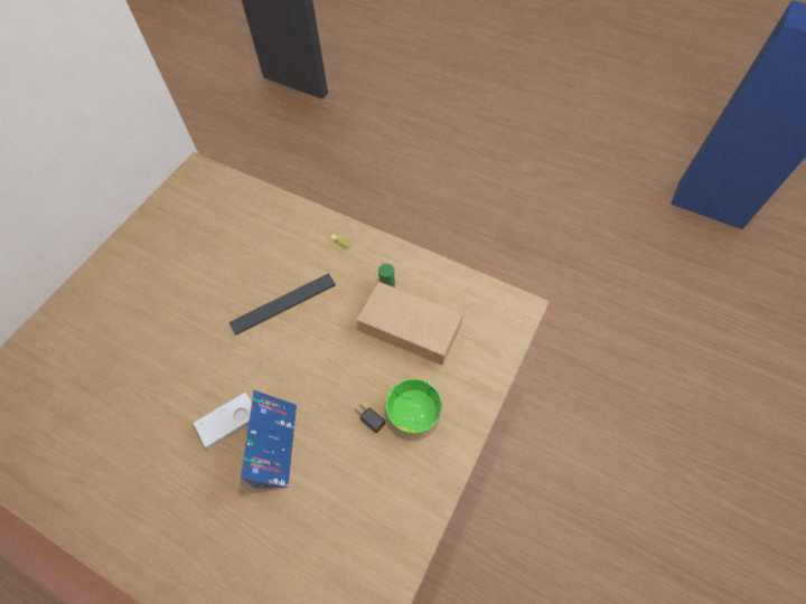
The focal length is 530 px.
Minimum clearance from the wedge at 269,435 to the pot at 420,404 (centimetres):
18
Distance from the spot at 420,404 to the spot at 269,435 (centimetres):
29
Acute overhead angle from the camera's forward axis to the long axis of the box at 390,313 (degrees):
63
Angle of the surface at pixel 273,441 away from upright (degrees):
36
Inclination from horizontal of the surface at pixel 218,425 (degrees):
0
